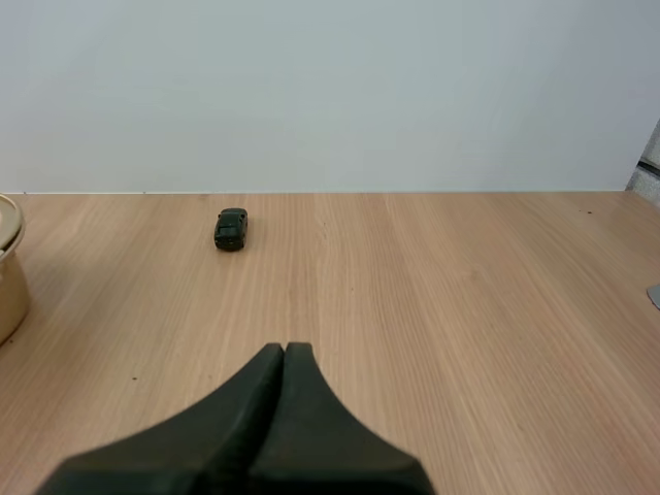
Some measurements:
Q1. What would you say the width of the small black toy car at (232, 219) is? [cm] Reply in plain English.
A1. The small black toy car at (232, 219): about 3.0 centimetres.

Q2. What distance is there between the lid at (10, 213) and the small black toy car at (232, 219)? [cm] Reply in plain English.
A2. Just about 17.2 centimetres.

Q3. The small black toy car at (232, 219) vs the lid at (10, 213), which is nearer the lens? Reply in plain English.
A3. That would be the lid.

